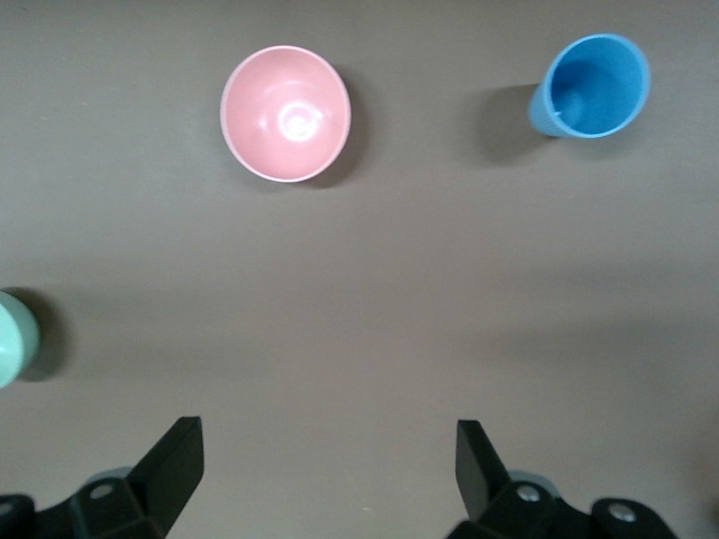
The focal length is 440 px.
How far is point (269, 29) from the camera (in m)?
0.486
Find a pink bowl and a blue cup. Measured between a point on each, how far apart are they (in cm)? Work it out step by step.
Pink bowl: pixel (285, 115), depth ≈ 49.5 cm
Blue cup: pixel (592, 90), depth ≈ 43.0 cm
Difference in the image plane ≈ 31.7 cm
Depth difference = 49.5 - 43.0 = 6.5 cm
Straight-line distance = √(difference in the image plane² + depth difference²) = √(31.7² + 6.5²) = 32.4 cm
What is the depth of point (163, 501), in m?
0.120
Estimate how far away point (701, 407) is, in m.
0.508
